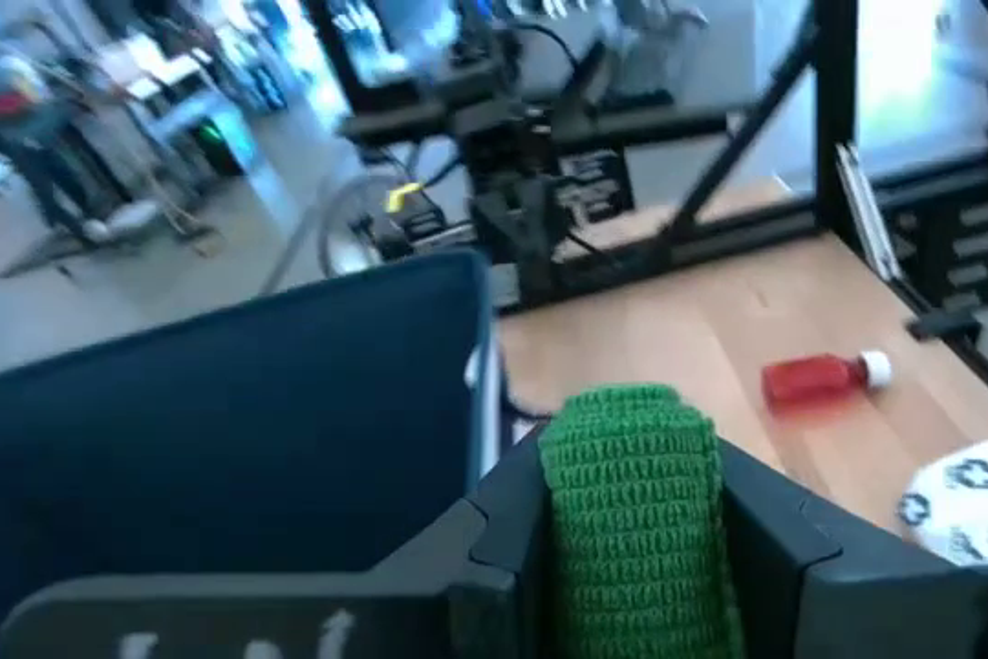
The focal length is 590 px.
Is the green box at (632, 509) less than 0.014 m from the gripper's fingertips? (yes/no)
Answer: No
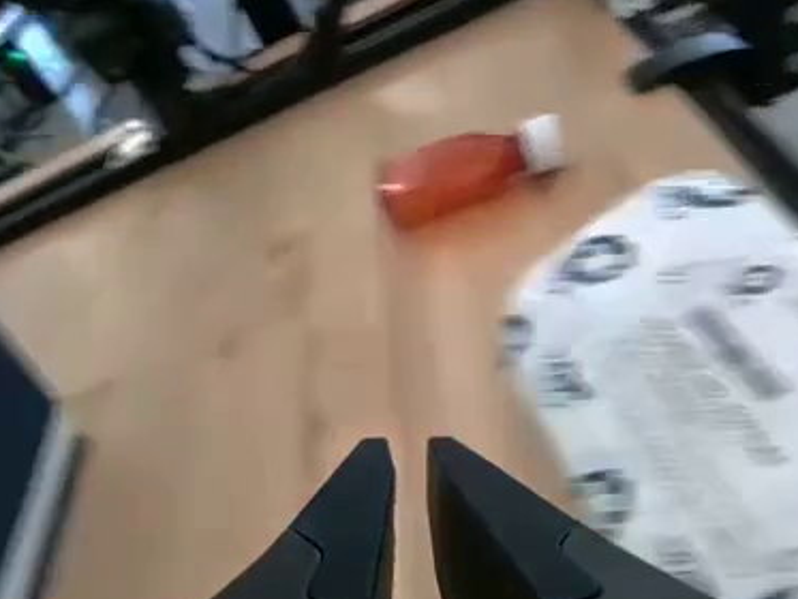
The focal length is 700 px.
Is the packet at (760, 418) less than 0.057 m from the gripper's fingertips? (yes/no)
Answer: No
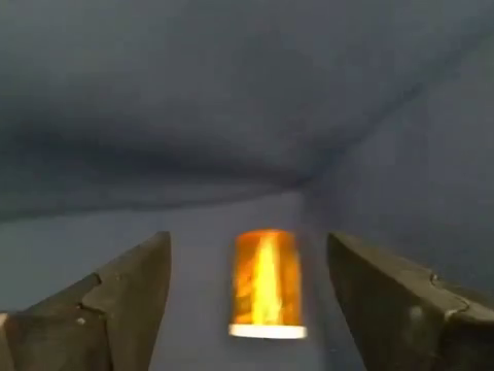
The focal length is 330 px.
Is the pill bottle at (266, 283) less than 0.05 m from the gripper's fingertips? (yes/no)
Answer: No
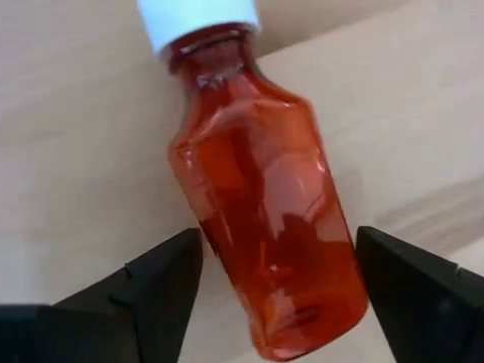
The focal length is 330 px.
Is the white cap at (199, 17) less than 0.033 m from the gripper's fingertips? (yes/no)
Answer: No
